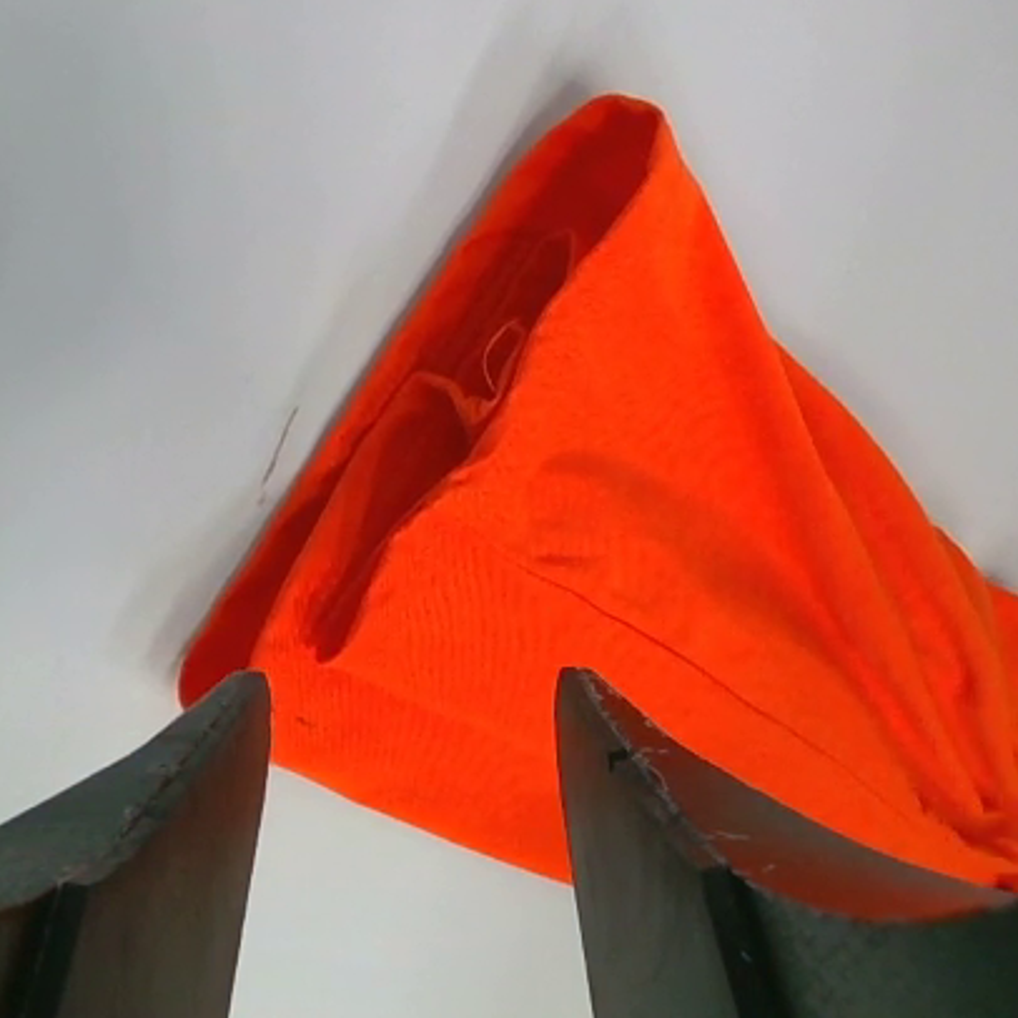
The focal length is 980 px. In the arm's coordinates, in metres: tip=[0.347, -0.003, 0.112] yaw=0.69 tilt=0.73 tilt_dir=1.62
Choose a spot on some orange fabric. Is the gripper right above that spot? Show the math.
Orange fabric: at (580, 467)
Where the gripper would land: (208, 532)
Offset right in the image: about 0.094 m
Offset up in the image: about 0.010 m
Image right, in the arm's axes = (cos(yaw), sin(yaw)) = (cos(0.69), sin(0.69)) = (0.771, 0.637)
Image up, in the arm's axes = (-sin(yaw), cos(yaw)) = (-0.637, 0.771)
Move = offset right * image right + offset up * image up = 0.094 * (0.771, 0.637) + 0.010 * (-0.637, 0.771) = (0.066, 0.068) m
Target = tip + move = (0.347, -0.003) + (0.066, 0.068) = (0.413, 0.065) m
Distance to move = sqrt(0.066^2 + 0.068^2) = 0.095 m
Lined up (within 0.02 m)? 0.095 >= 0.02, so no
